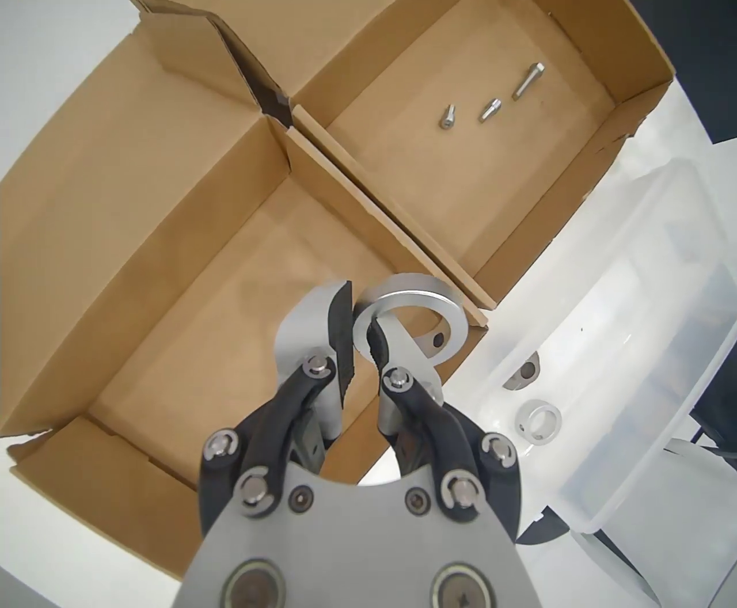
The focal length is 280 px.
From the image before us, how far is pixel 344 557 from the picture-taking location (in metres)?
0.049

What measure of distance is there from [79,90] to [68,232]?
0.187m

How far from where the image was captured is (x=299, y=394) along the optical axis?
7.7 centimetres

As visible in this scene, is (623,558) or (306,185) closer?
(306,185)

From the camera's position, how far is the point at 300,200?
24.8 cm

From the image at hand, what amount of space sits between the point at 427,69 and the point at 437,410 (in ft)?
1.041

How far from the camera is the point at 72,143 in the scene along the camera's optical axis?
0.853 ft

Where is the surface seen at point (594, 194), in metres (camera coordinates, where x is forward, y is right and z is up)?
(0.300, 0.271, 0.131)

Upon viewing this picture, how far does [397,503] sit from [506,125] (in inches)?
13.58

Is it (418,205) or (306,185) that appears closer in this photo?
(306,185)

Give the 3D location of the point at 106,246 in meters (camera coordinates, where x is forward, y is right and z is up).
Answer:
(0.185, -0.178, 0.044)

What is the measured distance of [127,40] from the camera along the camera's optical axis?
0.261 m

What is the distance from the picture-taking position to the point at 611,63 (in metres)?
0.261

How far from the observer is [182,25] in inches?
6.70

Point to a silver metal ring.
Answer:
(415, 296)

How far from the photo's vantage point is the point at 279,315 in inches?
10.12

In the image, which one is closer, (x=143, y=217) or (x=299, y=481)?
(x=299, y=481)

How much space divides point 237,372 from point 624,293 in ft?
1.493
